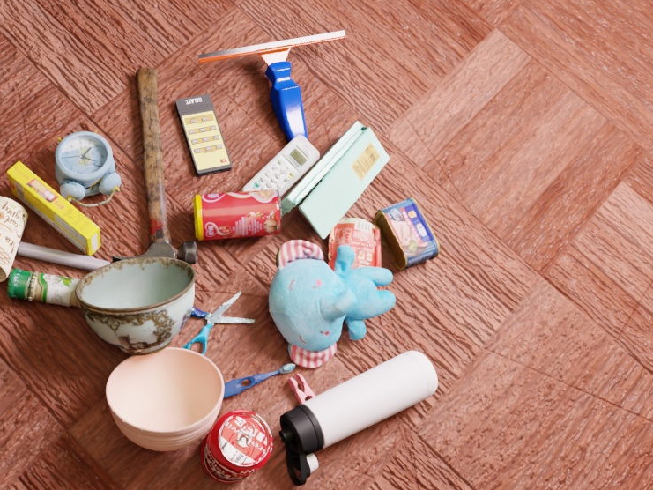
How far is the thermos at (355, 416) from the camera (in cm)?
108.9
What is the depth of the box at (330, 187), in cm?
122.6
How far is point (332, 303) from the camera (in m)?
1.060
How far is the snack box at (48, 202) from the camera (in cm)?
113.3
